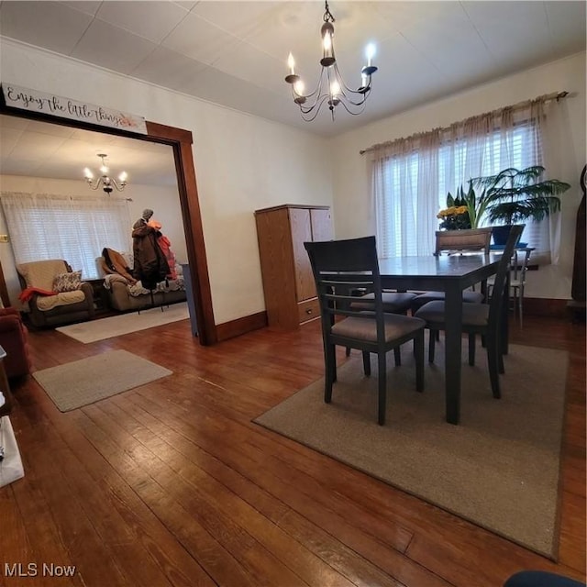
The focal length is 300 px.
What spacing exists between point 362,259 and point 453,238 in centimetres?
171

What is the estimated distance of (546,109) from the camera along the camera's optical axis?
2.93 metres

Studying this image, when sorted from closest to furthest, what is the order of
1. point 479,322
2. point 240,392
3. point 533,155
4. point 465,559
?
point 465,559 < point 479,322 < point 240,392 < point 533,155

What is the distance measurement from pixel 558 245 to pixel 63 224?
7.39 m

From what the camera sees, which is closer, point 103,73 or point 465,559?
point 465,559

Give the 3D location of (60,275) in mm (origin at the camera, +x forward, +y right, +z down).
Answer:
(4945, -3878, -297)

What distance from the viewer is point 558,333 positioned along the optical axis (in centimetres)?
265

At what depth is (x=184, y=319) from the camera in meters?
4.48

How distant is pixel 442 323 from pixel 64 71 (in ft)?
10.6

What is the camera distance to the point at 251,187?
142 inches

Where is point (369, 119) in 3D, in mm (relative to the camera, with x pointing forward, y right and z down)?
(3971, 1009, -2318)

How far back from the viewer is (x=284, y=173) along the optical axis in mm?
4027

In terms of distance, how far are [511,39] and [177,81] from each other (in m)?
2.89

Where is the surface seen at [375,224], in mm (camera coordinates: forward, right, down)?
(4262, 1175, -991)

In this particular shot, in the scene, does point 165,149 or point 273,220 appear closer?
point 273,220

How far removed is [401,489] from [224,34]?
9.64 feet

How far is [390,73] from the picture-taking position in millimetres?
2850

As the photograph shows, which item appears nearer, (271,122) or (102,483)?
(102,483)

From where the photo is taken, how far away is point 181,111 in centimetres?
293

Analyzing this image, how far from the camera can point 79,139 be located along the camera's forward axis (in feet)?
11.9

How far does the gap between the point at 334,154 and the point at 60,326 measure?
501 cm

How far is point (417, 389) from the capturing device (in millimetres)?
1865

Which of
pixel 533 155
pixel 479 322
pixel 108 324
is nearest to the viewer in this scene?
pixel 479 322
